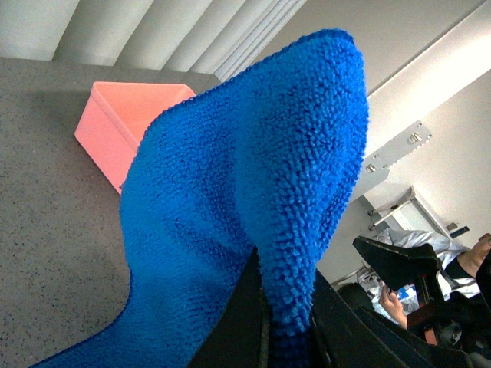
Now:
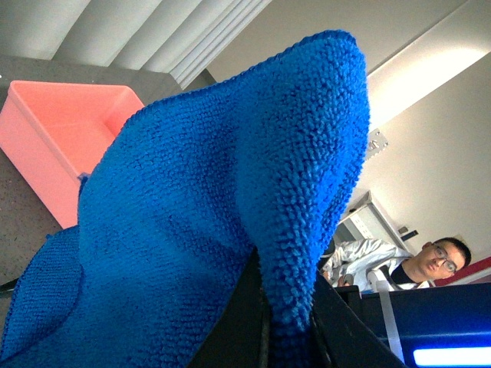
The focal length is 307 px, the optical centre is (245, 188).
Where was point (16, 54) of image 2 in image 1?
[85, 62]
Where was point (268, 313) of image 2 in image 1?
on the gripper
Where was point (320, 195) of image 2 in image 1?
moved
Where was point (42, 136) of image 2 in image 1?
[122, 131]
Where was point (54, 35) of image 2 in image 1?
[117, 42]
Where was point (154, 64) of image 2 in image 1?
[201, 66]
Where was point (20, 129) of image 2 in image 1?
[101, 127]
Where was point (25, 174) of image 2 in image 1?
[104, 169]
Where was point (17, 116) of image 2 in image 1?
[99, 114]
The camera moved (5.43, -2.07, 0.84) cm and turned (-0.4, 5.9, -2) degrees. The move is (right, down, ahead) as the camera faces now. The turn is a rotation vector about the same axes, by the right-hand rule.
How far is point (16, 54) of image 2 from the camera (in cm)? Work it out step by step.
Match in image 1: (85, 62)
Lens distortion: small
With the camera's turn undone = (85, 62) rotated by (0.4, -5.9, 2) degrees = (47, 45)
Parallax in x = 47 - 16 = 31 px
Pixels from centre = 47 - 245 = -198 px
Depth = (focal length * move right - pixels from centre * move ahead) / parallax = (307 * 5.43 - (-198) * 0.84) / 31 = (1667.01 - (-166.32)) / 31 = 1833.33 / 31 = 59.1 cm
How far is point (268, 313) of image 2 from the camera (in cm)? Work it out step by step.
Match in image 1: it moves with the camera, so can't triangulate
Estimated depth ~ 6.8 cm
